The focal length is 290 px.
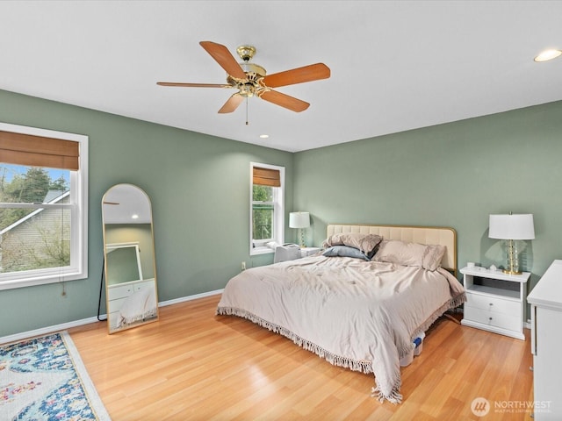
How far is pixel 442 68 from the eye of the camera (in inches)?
95.5

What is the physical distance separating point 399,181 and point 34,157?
455 cm

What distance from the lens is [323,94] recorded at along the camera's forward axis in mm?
2957

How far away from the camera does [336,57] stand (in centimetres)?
225

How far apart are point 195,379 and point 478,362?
94.0 inches

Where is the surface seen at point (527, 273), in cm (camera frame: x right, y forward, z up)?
(271, 318, -69)

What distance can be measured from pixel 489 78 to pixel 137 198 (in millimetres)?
3961

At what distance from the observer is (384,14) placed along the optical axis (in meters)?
1.77

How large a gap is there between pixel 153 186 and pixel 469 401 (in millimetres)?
3917

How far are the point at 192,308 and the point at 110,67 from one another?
290cm

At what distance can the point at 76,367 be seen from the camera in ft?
7.93

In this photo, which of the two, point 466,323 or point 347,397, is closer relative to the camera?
point 347,397

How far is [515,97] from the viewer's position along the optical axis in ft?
9.88

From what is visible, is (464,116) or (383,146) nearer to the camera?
(464,116)

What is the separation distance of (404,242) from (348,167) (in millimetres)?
1627

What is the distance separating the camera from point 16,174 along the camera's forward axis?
9.84ft

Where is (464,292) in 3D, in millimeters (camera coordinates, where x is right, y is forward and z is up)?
(2109, 3314, -941)

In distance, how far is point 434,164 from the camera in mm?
3973

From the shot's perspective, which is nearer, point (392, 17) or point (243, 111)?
point (392, 17)

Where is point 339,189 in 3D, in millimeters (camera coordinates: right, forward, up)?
(1029, 5094, 379)

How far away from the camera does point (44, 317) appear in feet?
10.1

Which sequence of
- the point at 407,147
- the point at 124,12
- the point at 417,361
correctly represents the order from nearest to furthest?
the point at 124,12 < the point at 417,361 < the point at 407,147

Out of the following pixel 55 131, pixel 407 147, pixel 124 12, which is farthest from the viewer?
pixel 407 147
